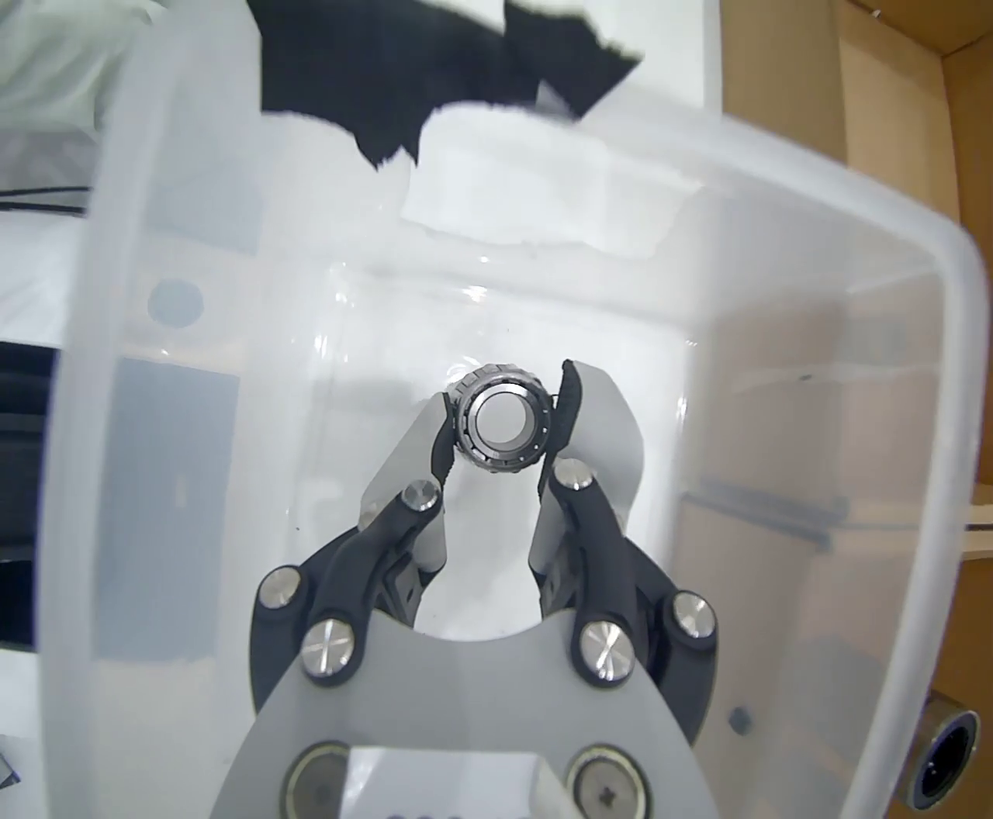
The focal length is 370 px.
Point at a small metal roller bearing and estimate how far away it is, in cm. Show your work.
Location: (501, 405)
Edge pixels: (500, 364), (500, 471)
Size in the image = 471 − 364 = 107 px
Actual size ≈ 3.4 cm
Depth = focal length × actual size ÷ size in the image = 370 × 3.4 ÷ 107 = 11.8 cm
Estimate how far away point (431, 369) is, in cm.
15.9
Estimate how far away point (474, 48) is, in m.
0.061
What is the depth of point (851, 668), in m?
0.093
